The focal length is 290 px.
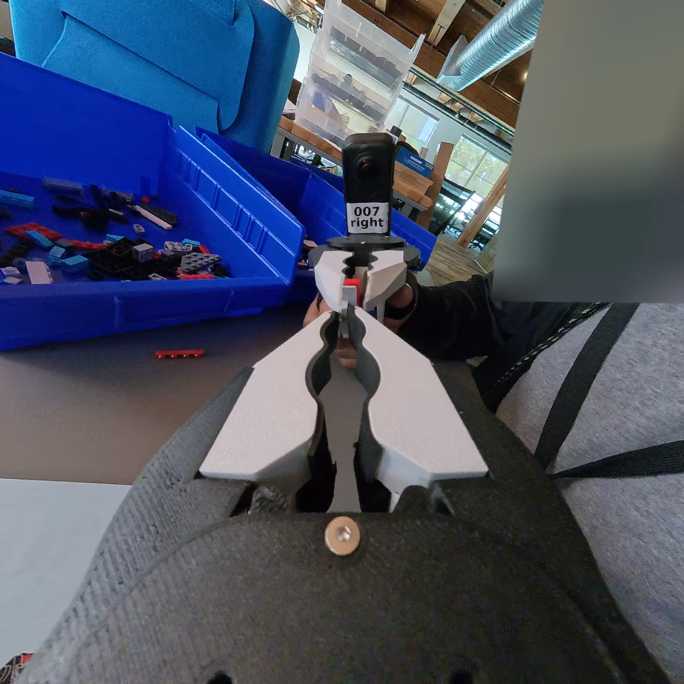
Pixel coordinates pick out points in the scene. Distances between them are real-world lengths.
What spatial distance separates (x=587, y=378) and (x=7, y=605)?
0.336 meters

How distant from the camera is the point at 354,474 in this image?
21.2cm

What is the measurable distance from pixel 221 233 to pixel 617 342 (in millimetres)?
379

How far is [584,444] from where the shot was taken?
20.3cm

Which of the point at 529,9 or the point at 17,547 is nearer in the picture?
the point at 17,547

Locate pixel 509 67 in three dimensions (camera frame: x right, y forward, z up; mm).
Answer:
(2790, 4777, 4569)

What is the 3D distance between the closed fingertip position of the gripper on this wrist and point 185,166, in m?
0.338

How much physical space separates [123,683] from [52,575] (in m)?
0.128

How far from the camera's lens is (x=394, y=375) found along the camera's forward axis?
0.091 metres

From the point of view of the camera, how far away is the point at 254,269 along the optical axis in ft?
0.979

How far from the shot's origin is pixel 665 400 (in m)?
0.171

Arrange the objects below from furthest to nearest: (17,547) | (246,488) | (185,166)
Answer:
(185,166) > (17,547) > (246,488)

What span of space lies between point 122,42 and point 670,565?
699mm

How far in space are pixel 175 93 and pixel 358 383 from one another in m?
0.473

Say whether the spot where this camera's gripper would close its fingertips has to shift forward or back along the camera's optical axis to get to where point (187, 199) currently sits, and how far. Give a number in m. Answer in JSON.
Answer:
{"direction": "forward", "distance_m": 0.203}

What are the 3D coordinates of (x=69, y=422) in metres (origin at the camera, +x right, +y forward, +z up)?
(-0.151, 0.158, -0.044)

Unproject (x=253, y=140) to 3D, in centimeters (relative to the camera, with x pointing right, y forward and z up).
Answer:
(-14.1, 45.6, 32.0)

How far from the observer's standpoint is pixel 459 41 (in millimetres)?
4492

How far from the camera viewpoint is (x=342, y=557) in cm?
4.8

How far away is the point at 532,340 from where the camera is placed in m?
0.303

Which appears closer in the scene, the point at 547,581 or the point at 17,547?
the point at 547,581

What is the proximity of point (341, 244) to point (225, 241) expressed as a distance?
5.90 inches

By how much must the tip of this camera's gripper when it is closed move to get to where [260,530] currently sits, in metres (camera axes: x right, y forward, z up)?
(-0.015, -0.101, -0.050)

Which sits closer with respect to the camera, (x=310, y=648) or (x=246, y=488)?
(x=310, y=648)

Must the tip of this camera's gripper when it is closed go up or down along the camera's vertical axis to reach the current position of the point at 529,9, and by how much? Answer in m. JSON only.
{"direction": "up", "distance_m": 3.002}

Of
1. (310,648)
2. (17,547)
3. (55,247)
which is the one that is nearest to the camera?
(310,648)

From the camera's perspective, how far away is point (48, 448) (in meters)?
0.146
